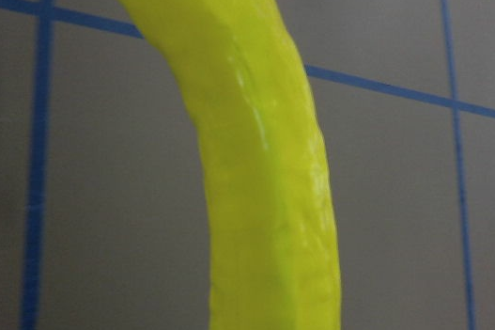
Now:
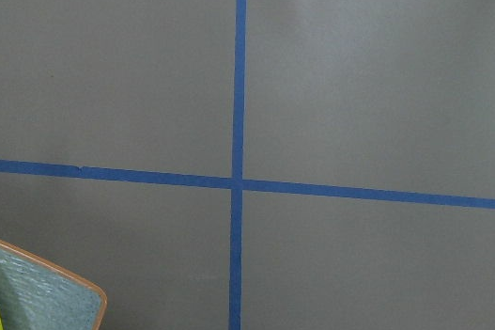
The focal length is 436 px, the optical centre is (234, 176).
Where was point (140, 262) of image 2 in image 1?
out of view
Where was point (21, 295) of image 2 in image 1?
out of view
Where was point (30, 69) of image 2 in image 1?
out of view
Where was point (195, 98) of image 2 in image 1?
out of view
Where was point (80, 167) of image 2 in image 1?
out of view
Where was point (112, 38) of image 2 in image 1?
out of view
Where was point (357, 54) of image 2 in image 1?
out of view
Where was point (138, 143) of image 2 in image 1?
out of view
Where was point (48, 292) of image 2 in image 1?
out of view
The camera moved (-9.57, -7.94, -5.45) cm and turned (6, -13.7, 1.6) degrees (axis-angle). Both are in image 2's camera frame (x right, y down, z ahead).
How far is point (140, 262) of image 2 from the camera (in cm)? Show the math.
Same point in image 1: out of view, so can't triangulate
Depth ≈ 35.8 cm
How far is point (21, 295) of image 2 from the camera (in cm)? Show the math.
Same point in image 1: out of view, so can't triangulate
Depth ≈ 28.8 cm
